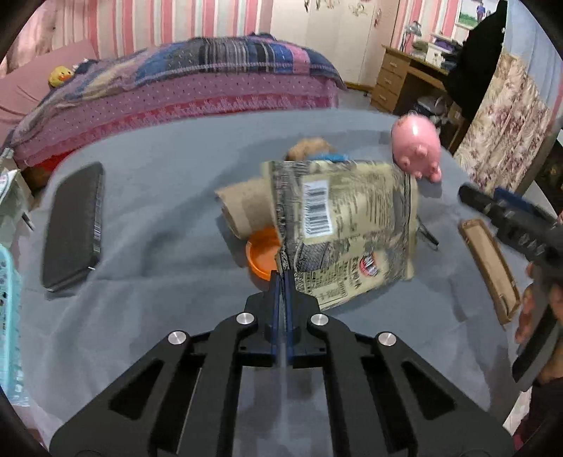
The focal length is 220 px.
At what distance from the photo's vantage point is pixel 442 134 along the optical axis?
1.366m

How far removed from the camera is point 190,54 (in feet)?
2.388

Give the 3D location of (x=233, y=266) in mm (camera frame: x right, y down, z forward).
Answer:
(-35, 31, 156)

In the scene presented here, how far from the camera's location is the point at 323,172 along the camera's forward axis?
123mm

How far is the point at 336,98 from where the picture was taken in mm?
993

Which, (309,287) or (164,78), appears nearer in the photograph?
(309,287)

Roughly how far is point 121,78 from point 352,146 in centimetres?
107.8

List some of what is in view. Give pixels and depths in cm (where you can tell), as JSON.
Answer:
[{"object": "black phone", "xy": [71, 225]}, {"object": "orange lid", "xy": [262, 256], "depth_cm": 16.1}, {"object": "printed snack wrapper", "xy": [345, 229], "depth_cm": 13.0}, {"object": "teal basket", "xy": [7, 316]}]

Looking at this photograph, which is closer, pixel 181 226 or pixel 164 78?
pixel 181 226

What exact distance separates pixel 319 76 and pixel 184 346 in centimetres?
117.4

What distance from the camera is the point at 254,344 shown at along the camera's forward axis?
2.62 inches

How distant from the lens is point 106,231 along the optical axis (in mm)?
152

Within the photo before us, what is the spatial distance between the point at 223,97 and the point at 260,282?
1.008 meters

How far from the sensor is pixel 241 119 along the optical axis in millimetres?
290

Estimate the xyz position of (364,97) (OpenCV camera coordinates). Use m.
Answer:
(1.014, -1.550, 2.196)

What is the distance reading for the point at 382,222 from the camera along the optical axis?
0.140m

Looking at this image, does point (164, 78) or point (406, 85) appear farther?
point (406, 85)

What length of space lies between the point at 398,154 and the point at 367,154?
4.6cm
